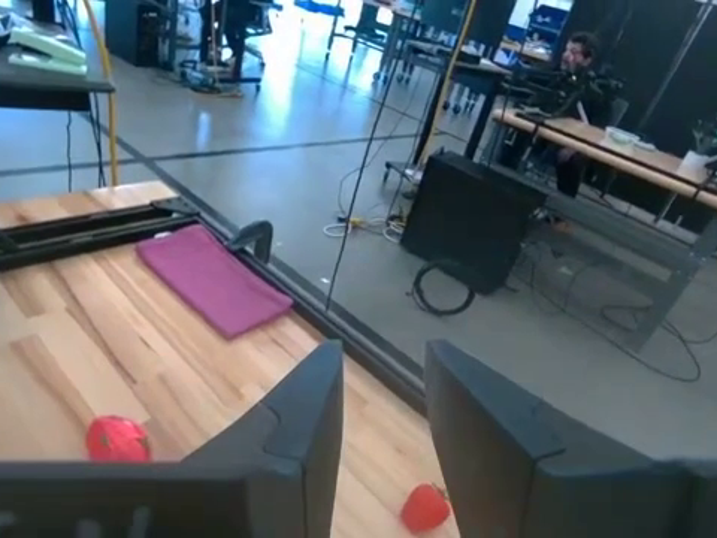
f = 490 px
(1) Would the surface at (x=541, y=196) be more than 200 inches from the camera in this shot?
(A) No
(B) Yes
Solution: A
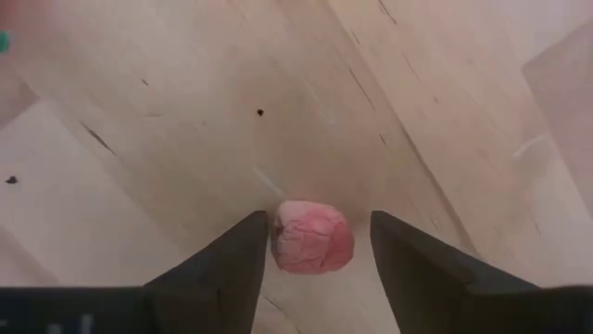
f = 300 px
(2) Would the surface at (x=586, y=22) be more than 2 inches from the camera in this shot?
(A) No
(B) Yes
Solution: B
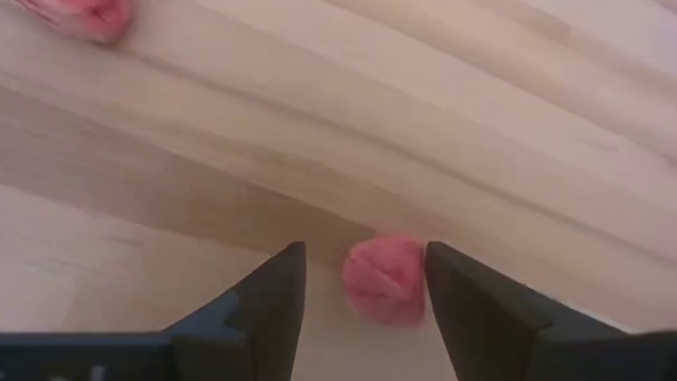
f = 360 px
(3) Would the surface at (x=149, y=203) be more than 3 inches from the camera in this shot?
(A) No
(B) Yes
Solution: B
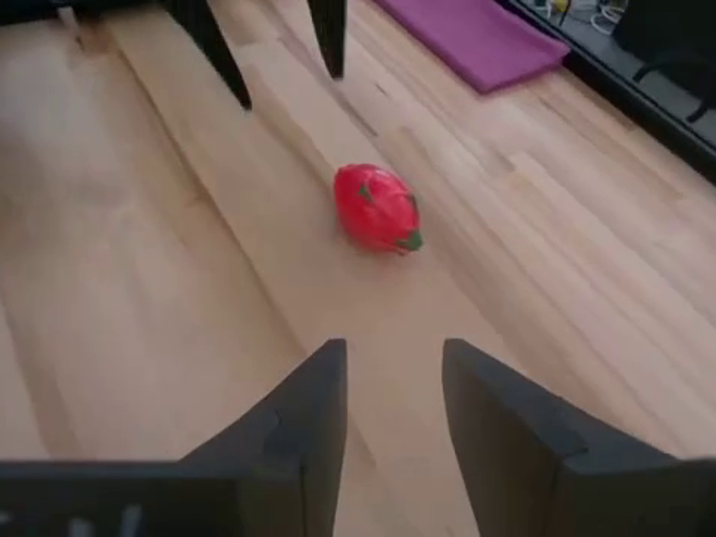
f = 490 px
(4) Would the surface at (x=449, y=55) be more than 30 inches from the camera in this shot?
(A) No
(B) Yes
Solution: A
